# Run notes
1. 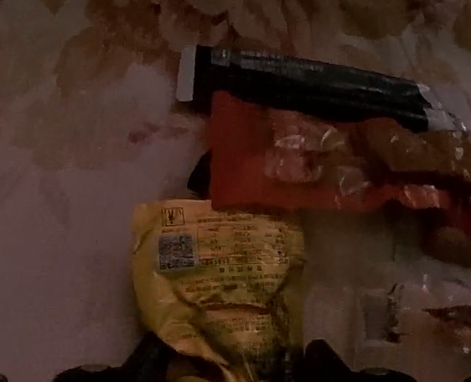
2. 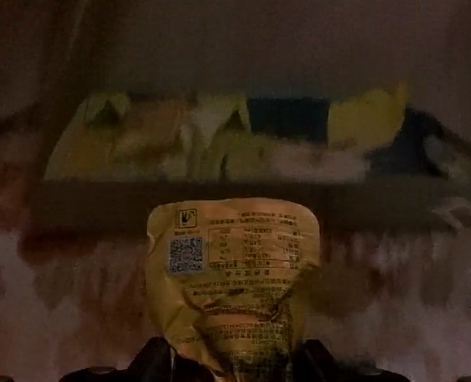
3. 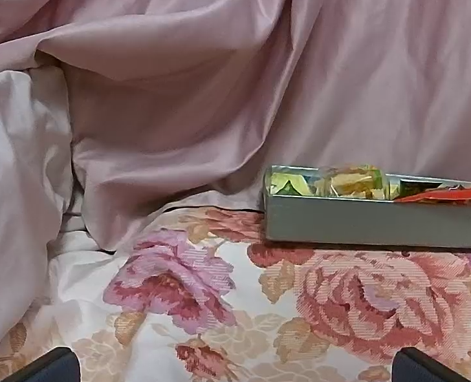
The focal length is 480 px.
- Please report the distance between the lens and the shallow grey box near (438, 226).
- The shallow grey box near (438, 226) lies at roughly 36.4 cm from the camera.
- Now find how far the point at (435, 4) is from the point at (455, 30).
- The Euclidean distance from the point at (455, 30) to the point at (435, 4) measures 4.6 cm.
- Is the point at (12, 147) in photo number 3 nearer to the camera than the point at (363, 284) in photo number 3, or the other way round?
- From the camera's viewpoint, the closer of the point at (363, 284) in photo number 3 and the point at (12, 147) in photo number 3 is the point at (12, 147) in photo number 3.
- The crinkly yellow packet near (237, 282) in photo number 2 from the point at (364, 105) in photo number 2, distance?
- The actual distance between the crinkly yellow packet near (237, 282) in photo number 2 and the point at (364, 105) in photo number 2 is close to 41.5 cm.
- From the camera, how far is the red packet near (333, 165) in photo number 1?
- The red packet near (333, 165) in photo number 1 is at a depth of 19.2 cm.
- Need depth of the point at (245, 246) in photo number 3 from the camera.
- The image puts the point at (245, 246) in photo number 3 at a depth of 38.7 cm.
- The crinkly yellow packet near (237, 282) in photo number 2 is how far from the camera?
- From the lens, the crinkly yellow packet near (237, 282) in photo number 2 is about 15.5 cm away.
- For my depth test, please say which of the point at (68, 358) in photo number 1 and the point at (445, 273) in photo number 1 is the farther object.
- Out of the point at (68, 358) in photo number 1 and the point at (445, 273) in photo number 1, the one further from the camera is the point at (445, 273) in photo number 1.
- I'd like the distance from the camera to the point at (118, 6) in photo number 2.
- The estimated depth of the point at (118, 6) in photo number 2 from the camera is 47.0 cm.
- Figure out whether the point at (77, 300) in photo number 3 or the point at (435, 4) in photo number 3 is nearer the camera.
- In the comparison between the point at (435, 4) in photo number 3 and the point at (77, 300) in photo number 3, the closer to the camera is the point at (77, 300) in photo number 3.
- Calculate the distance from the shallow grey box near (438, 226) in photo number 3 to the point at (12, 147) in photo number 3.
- The vector from the shallow grey box near (438, 226) in photo number 3 to the point at (12, 147) in photo number 3 has a length of 32.6 cm.
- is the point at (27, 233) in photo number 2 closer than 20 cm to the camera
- no
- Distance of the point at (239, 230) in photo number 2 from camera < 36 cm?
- yes
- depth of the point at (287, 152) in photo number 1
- The distance from the camera to the point at (287, 152) in photo number 1 comes out to 19.1 cm.
